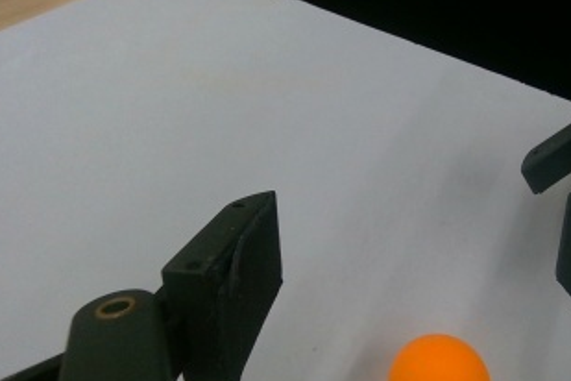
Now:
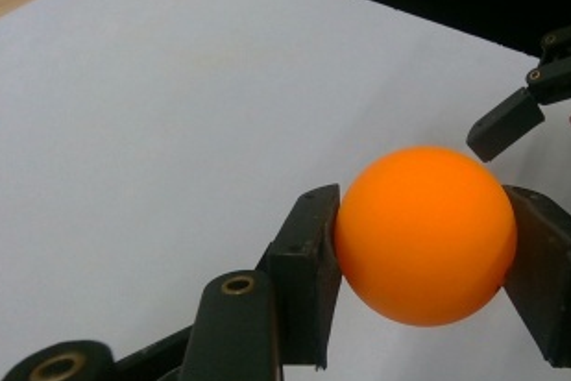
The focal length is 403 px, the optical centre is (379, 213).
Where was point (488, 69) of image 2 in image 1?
[515, 107]
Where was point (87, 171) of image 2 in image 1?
[89, 197]
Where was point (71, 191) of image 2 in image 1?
[68, 219]
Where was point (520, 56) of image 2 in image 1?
[543, 95]
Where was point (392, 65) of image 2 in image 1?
[418, 99]
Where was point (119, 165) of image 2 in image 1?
[125, 192]
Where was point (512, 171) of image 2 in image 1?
[550, 211]
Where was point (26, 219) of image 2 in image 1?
[13, 250]
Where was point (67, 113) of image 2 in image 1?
[69, 134]
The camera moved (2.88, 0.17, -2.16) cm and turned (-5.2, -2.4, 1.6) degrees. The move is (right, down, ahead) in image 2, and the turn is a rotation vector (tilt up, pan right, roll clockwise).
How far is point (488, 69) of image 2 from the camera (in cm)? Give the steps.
In image 1: (515, 107)
Lens distortion: small
Without the rotation = (515, 107) rotated by (5.2, 2.4, -1.6) degrees = (535, 61)
Shift in x = 535 - 488 = 47 px
Pixels from centre = 535 - 379 = 156 px
Depth = (focal length * move right - pixels from centre * move ahead) / shift = (403 * 2.88 - 156 * (-2.16)) / 47 = (1160.64 - (-336.96)) / 47 = 1497.6 / 47 = 31.9 cm
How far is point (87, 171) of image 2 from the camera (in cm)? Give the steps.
In image 1: (89, 197)
Lens distortion: small
Without the rotation = (89, 197) rotated by (5.2, 2.4, -1.6) degrees = (111, 169)
Shift in x = 111 - 87 = 24 px
Pixels from centre = 111 - 379 = -268 px
Depth = (focal length * move right - pixels from centre * move ahead) / shift = (403 * 2.88 - (-268) * (-2.16)) / 24 = (1160.64 - 578.88) / 24 = 581.76 / 24 = 24.2 cm
